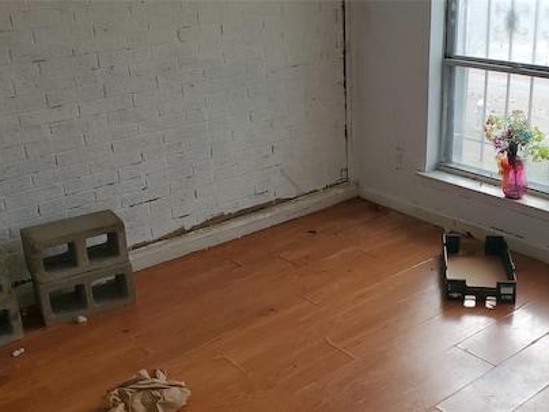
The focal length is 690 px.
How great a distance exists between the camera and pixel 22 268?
304 centimetres

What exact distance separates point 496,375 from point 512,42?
1.59 m

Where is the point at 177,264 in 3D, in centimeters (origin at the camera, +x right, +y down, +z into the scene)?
(-46, 28, 337)

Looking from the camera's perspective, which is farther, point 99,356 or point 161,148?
point 161,148

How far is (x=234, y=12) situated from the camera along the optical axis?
3310mm

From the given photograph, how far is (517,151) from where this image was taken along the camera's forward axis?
10.2 ft

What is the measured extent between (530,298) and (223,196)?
1.57 meters

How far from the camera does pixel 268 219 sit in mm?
3716

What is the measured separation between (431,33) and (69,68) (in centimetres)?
169

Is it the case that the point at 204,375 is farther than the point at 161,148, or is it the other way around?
the point at 161,148

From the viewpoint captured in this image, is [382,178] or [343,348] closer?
[343,348]

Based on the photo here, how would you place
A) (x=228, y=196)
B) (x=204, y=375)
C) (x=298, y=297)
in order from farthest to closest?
(x=228, y=196) → (x=298, y=297) → (x=204, y=375)

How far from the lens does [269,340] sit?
2.67 m

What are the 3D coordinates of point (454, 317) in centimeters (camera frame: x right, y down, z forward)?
(72, 45, 274)

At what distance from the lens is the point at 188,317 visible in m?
2.89

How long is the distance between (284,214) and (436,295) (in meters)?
1.12

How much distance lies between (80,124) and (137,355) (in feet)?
3.38

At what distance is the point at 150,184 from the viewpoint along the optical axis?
3290mm

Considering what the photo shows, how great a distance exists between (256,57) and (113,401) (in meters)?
1.83

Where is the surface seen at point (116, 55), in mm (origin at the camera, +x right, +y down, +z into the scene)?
(-675, -646, 3024)

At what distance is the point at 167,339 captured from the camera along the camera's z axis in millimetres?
2740

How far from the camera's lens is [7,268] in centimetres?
299

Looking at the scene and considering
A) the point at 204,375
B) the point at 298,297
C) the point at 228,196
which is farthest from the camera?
the point at 228,196
